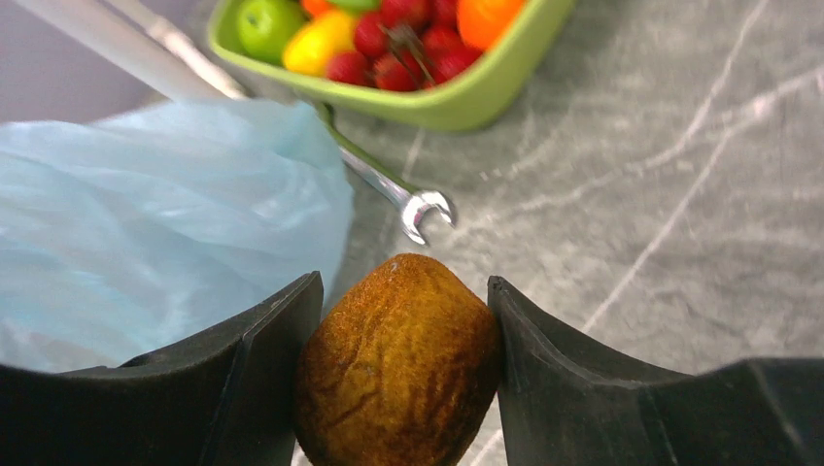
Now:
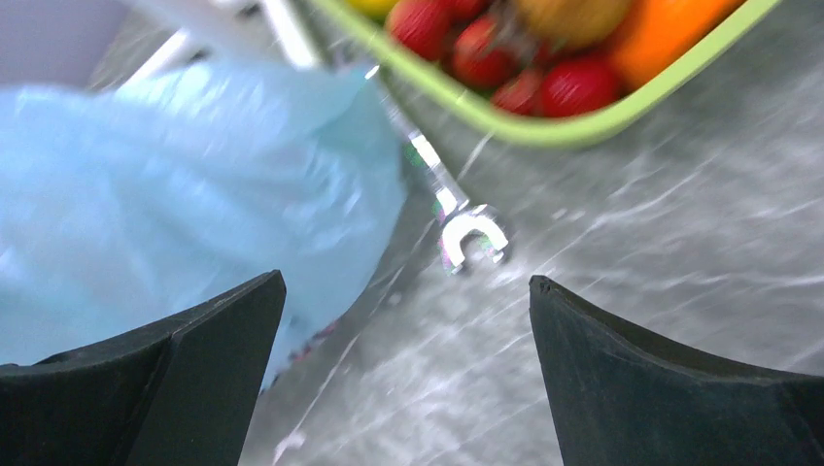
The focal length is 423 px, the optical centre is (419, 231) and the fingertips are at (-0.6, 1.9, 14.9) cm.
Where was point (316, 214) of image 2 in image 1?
[279, 203]
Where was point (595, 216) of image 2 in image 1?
[510, 168]
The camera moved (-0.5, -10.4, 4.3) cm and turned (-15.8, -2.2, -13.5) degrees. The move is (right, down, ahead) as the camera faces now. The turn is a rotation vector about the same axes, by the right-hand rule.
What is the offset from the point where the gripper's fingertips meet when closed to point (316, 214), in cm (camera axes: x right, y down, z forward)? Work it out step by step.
Match in image 1: (279, 203)
Lens distortion: small
Corrected for the turn = (279, 203) rotated by (15.8, 2.2, 13.5) degrees = (313, 50)
Shift in y = 50 - 214 = -164 px
Pixels from centre = 50 - 231 = -181 px
Depth = (focal length * move down - pixels from centre * move ahead) / shift = (423 * (-10.4) - (-181) * 4.3) / (-164) = (-4399.2 - (-778.3)) / (-164) = -3620.9 / (-164) = 22.1 cm
Right of the camera = (x - centre x) * depth / focal length = (316 - 419) * 22.1 / 423 = -5.4 cm
Down from the camera = (y - centre y) * depth / focal length = (214 - 231) * 22.1 / 423 = -0.9 cm
Offset = (right, down, depth) - fingertips = (-5.4, -0.9, 22.1) - (-0.6, 1.9, 14.9) = (-4.8, -2.8, 7.2) cm
Between the fingers? no
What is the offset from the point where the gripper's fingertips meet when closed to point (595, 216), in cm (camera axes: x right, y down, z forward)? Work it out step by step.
Match in image 1: (510, 168)
Lens distortion: small
Corrected for the turn = (510, 168) rotated by (15.8, 2.2, 13.5) degrees = (563, 68)
Shift in y = 68 - 216 = -148 px
Pixels from centre = 68 - 231 = -163 px
Depth = (focal length * move down - pixels from centre * move ahead) / shift = (423 * (-10.4) - (-163) * 4.3) / (-148) = (-4399.2 - (-700.9)) / (-148) = -3698.3 / (-148) = 25.0 cm
Right of the camera = (x - centre x) * depth / focal length = (595 - 419) * 25.0 / 423 = 10.4 cm
Down from the camera = (y - centre y) * depth / focal length = (216 - 231) * 25.0 / 423 = -0.9 cm
Offset = (right, down, depth) - fingertips = (10.4, -0.9, 25.0) - (-0.6, 1.9, 14.9) = (11.0, -2.8, 10.1) cm
Between the fingers? no
